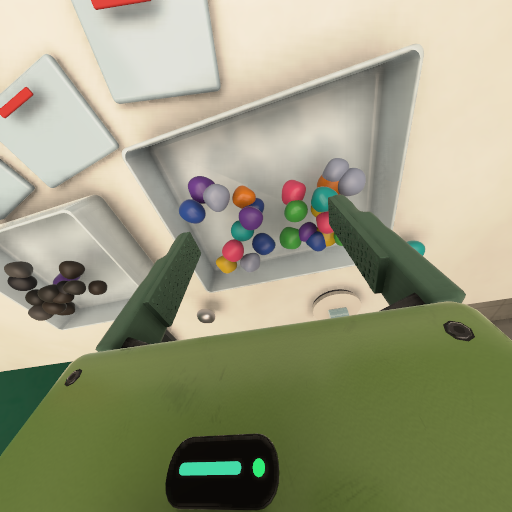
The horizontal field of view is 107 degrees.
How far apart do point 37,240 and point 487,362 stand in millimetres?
505

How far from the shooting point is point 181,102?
21.2 cm

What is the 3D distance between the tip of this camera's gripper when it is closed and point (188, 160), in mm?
168

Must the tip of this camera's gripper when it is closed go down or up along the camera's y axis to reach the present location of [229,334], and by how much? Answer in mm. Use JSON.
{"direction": "down", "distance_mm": 43}

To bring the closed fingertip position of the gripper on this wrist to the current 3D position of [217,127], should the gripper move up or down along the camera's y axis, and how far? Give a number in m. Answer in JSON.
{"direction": "up", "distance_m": 0.131}

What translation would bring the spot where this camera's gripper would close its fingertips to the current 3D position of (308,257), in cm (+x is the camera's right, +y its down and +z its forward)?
(8.6, 2.4, 16.8)

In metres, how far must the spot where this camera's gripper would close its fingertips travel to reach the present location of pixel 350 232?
0.066

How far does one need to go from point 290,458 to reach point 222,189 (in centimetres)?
19.8

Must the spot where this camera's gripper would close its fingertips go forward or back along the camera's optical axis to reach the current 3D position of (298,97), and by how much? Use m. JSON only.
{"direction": "forward", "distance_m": 0.060}

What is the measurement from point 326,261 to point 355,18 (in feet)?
0.850

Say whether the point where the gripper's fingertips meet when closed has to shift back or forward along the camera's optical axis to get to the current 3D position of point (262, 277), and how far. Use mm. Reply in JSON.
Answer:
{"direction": "forward", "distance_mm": 161}

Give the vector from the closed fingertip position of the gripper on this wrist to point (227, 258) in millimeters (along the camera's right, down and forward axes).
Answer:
(-37, 25, 89)

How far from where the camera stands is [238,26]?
17.8cm

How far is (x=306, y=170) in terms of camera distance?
0.821 ft

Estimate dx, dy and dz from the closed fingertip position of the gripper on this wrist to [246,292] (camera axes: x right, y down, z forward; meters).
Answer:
(-0.022, 0.099, 0.255)

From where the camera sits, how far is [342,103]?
8.20 inches

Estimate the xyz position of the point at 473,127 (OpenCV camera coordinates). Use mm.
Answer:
(259, -153, 224)

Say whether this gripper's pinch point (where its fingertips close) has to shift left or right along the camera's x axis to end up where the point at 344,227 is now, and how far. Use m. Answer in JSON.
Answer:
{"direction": "right", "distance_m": 0.048}

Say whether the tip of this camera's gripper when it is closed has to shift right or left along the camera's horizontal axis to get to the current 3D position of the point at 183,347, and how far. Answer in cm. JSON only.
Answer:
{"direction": "left", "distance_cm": 2.1}

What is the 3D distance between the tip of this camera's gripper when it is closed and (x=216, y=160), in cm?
15.2
